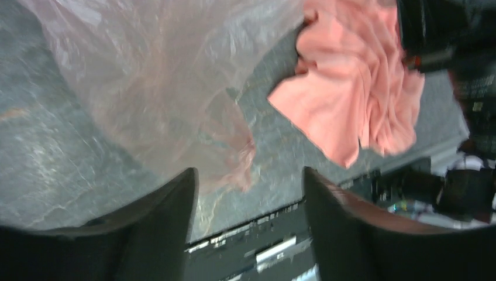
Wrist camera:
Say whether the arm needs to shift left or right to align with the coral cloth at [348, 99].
right
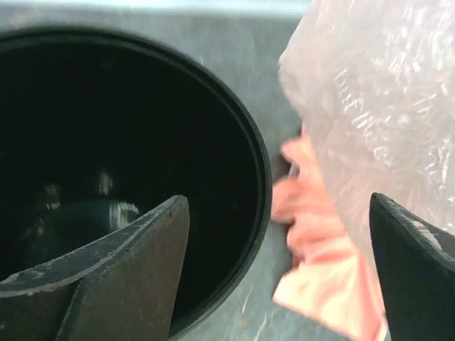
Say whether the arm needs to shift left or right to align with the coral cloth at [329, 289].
right
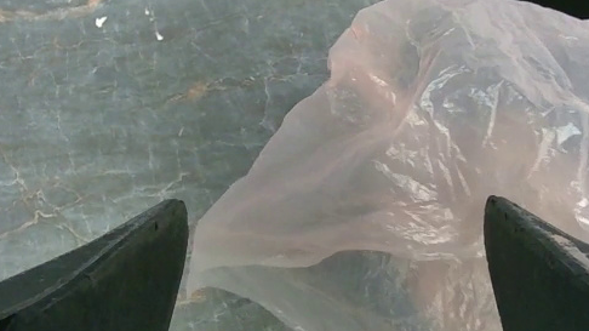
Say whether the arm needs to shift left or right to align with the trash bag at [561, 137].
right
